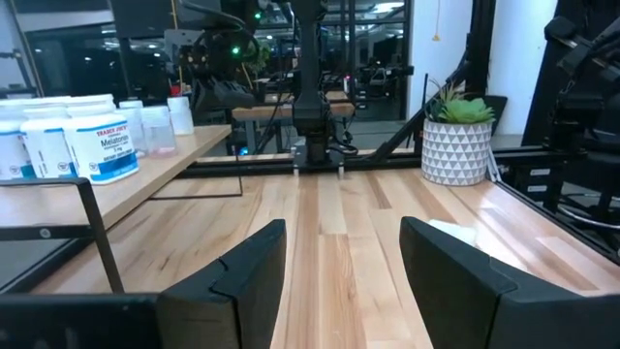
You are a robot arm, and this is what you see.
**how far forward must the claw go to be level with the small bottle located at (156,114)
(Unit: meters)**
Around 0.288 m.

**Does the small bottle located at (156,114) appear on the right-hand side relative to the gripper?**
Nope.

